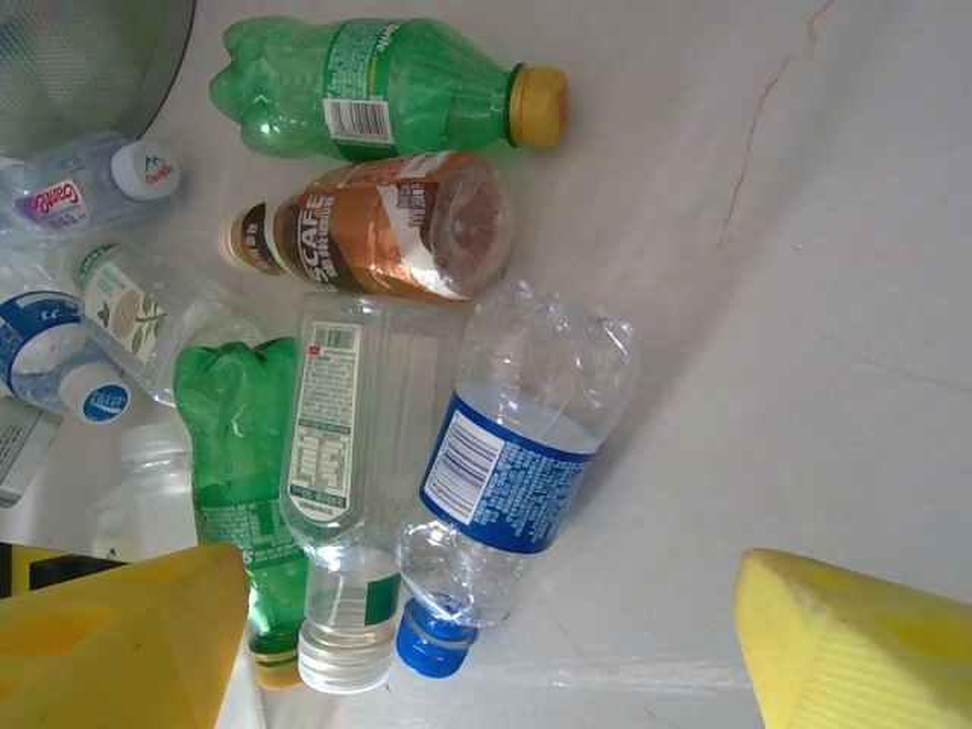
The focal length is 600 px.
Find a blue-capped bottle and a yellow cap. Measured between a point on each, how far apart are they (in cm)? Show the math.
Blue-capped bottle: pixel (549, 365), depth ~ 19.7 cm
Yellow cap: pixel (541, 90), depth ~ 22.9 cm
Difference across the image ~ 10.6 cm
Depth difference = 22.9 - 19.7 = 3.2 cm
Straight-line distance = sqrt(difference across the image**2 + depth difference**2) = sqrt(10.6**2 + 3.2**2) = 11.1 cm
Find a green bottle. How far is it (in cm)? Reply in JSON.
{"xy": [353, 90], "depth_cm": 23.9}
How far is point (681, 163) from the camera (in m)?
0.233
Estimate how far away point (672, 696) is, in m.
0.222
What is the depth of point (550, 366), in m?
0.196
